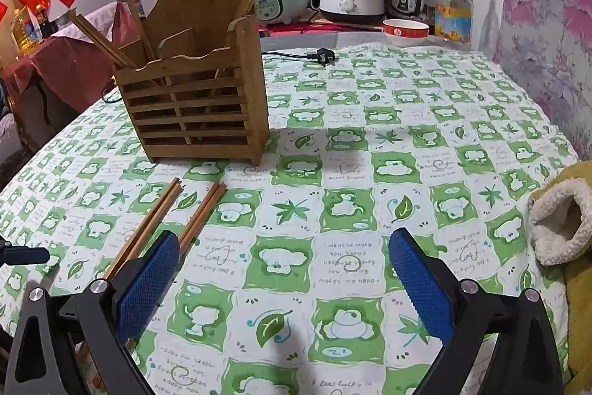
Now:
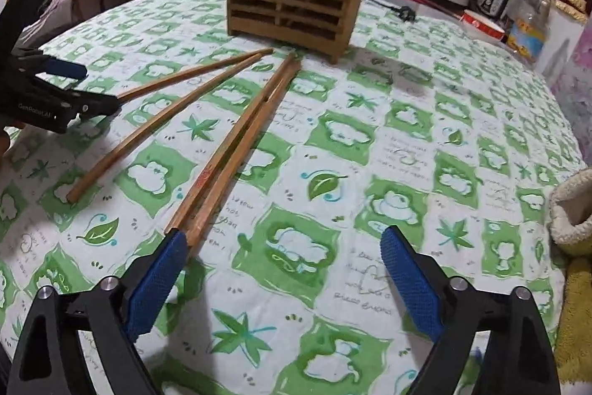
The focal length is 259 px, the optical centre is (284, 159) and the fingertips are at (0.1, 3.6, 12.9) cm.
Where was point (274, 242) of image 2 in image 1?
[241, 392]
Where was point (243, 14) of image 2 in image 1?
[155, 141]
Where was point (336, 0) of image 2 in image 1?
[233, 104]
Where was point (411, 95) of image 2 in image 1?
[345, 174]
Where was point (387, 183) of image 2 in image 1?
[334, 303]
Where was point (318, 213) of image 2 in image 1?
[273, 357]
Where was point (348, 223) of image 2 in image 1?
[303, 358]
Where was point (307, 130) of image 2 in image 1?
[242, 269]
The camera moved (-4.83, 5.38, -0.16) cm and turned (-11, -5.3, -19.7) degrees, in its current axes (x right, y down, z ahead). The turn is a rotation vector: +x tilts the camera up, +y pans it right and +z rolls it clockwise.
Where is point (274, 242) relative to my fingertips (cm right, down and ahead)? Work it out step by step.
Same point in image 1: (241, 392)
Lens distortion: too large to triangulate
Estimated depth ≈ 12.6 cm
Right of the camera ≈ -0.5 cm
Down from the camera ≈ 4.2 cm
Offset = (right, down, depth) − fingertips = (-0.5, 4.2, 12.6) − (0.1, 3.6, 12.9) = (-0.6, 0.6, -0.3) cm
If I closed now, would that point be between the fingertips? yes
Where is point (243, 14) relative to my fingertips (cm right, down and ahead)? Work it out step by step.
Same point in image 1: (155, 141)
Lens distortion: too large to triangulate
Estimated depth ≈ 26.5 cm
Right of the camera ≈ -4.8 cm
Down from the camera ≈ -16.8 cm
Offset = (right, down, depth) − fingertips = (-4.8, -16.8, 26.5) − (0.1, 3.6, 12.9) = (-4.9, -20.4, 13.6) cm
If I closed now, would that point be between the fingertips? no
